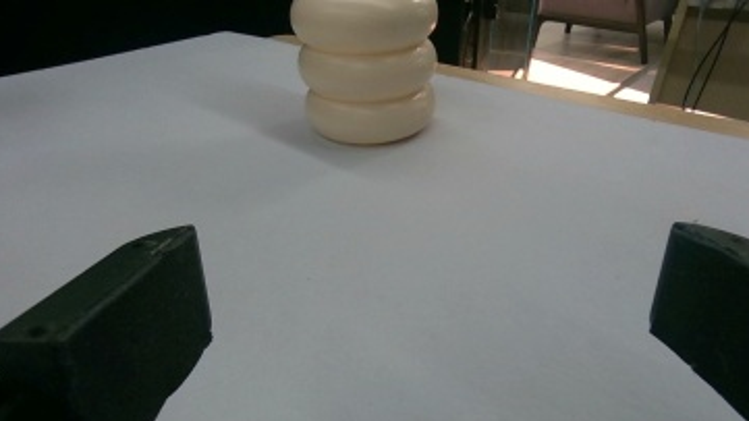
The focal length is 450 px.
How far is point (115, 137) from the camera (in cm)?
36.3
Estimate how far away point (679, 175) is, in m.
0.290
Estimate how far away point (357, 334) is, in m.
0.189
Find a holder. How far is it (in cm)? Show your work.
Position in the image: (370, 71)
Edges: (299, 72), (434, 72)
Span in pixels = 434 - 299 = 135 px
True span: about 9.7 cm
Depth = focal length * true span / span in pixels = 450 * 9.7 / 135 = 32.3 cm
